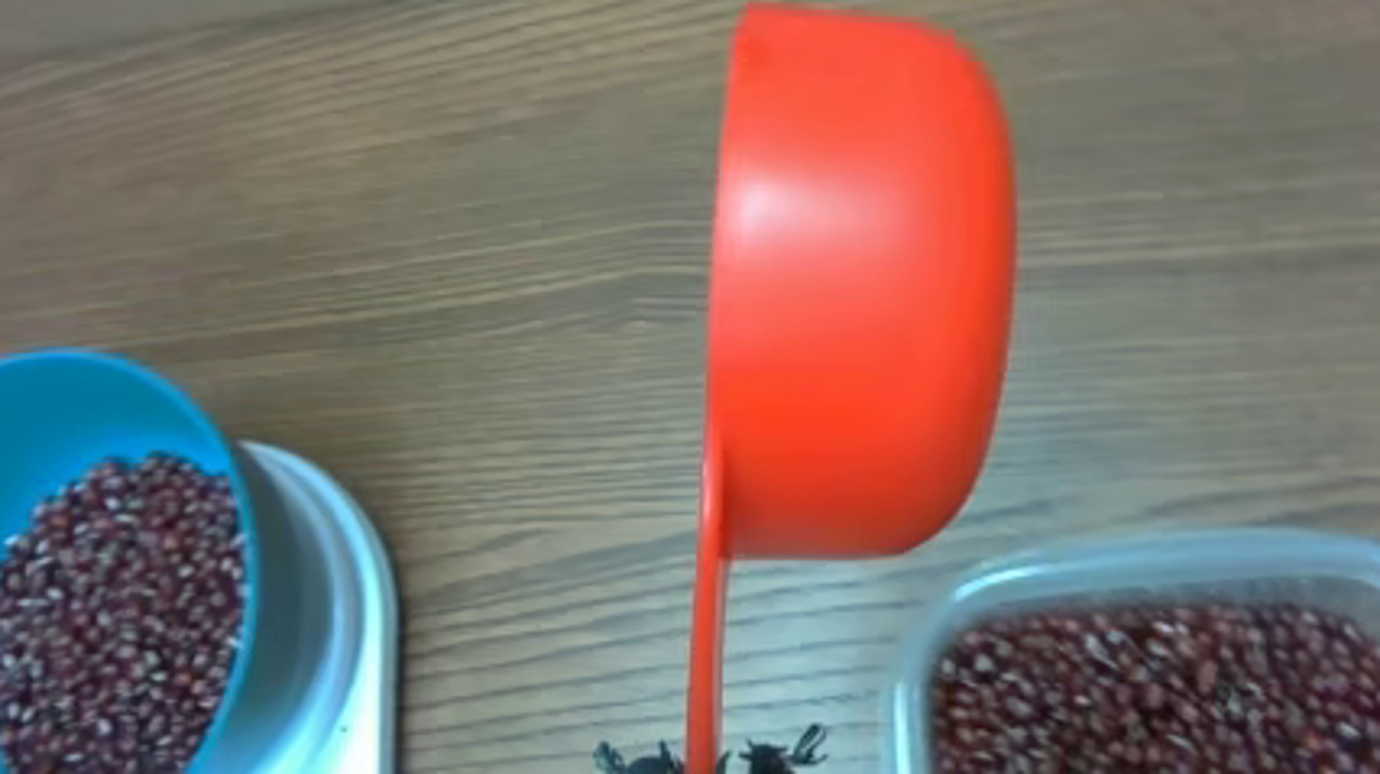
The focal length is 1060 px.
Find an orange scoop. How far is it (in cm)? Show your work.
Pixel: (866, 160)
Opposite edges: (708, 415), (989, 434)
Size in the image = √((989 − 708)² + (434 − 415)²) = 282 px
Physical size ≈ 2.6 cm
Distance = focal length × physical size / size in the image = 1060 × 2.6 / 282 = 9.8 cm
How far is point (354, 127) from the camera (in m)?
0.463
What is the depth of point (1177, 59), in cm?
40.4
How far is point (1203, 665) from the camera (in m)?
0.312
